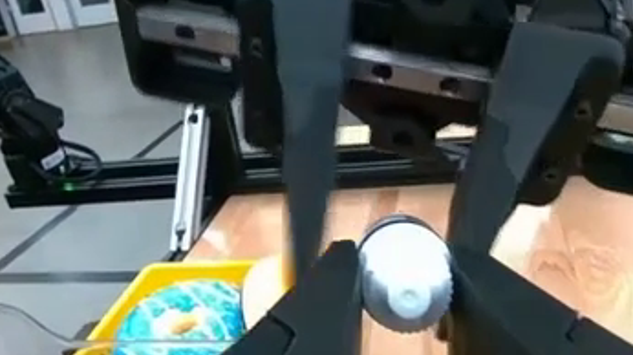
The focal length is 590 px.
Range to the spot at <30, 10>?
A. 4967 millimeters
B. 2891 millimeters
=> A
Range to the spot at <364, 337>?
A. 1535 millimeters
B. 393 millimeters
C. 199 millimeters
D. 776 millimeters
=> B
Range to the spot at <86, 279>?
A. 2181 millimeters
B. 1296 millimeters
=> A
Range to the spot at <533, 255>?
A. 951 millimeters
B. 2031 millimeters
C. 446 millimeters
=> C
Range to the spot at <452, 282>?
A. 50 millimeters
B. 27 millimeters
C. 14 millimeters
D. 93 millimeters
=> D
